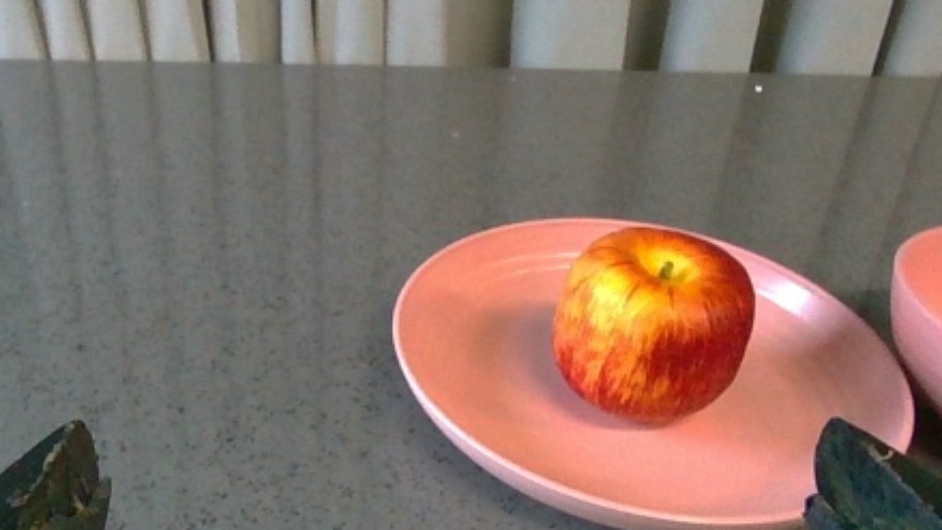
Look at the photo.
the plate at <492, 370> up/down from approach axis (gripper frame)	Down by 15 cm
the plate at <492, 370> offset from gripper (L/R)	Right by 4 cm
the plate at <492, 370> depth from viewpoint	36 cm
